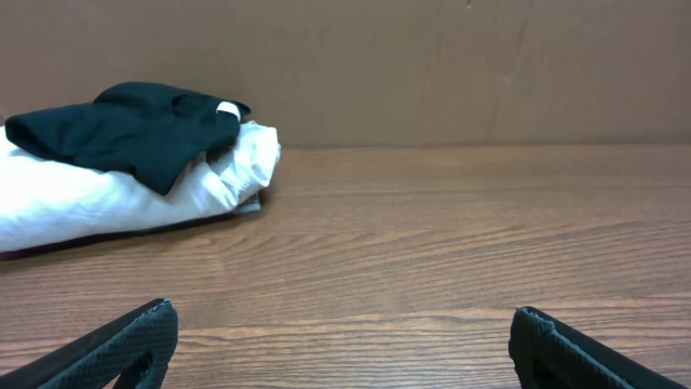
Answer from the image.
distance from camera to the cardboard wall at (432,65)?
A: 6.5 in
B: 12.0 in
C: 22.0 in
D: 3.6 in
C
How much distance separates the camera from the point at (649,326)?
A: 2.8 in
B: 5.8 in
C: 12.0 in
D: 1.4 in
C
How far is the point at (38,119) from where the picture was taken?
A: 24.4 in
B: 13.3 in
B
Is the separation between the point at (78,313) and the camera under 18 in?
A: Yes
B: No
A
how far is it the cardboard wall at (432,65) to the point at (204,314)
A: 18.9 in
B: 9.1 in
A
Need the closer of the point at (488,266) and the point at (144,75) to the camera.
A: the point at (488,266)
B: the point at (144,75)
A
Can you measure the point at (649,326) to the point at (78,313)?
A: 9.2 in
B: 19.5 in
B
